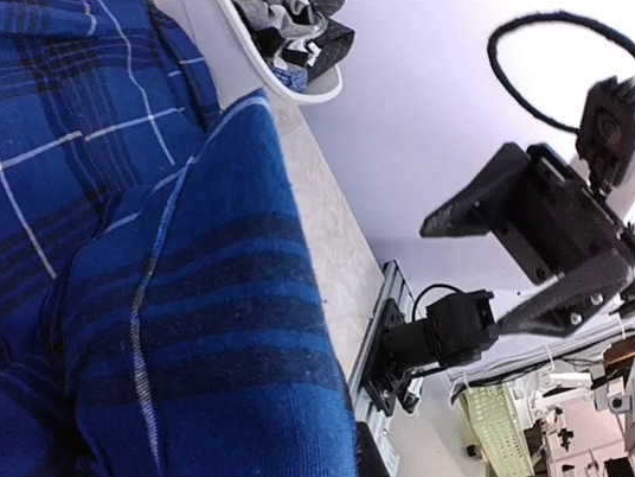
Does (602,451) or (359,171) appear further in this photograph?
(602,451)

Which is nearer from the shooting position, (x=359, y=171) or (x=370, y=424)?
(x=370, y=424)

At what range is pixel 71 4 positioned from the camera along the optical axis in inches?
8.70

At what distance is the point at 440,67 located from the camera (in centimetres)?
58.4

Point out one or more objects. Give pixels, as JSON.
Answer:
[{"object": "white tub", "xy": [314, 89]}]

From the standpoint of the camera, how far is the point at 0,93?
180 millimetres

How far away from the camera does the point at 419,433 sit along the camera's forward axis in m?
0.55

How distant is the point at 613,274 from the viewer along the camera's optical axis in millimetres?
174

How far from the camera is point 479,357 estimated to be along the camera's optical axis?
46.8 centimetres

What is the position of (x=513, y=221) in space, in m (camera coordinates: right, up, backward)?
(0.124, 0.011, -0.245)

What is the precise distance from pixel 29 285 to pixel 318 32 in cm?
33.5

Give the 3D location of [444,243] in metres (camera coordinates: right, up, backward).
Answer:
(0.217, -0.010, -0.692)

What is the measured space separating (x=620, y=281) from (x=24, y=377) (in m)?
0.28

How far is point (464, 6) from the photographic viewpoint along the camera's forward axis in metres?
0.54

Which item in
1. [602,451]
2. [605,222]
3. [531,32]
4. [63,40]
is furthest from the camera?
[602,451]

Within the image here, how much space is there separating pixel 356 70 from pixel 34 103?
0.52 meters

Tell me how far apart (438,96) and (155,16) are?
0.44m

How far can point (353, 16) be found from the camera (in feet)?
1.94
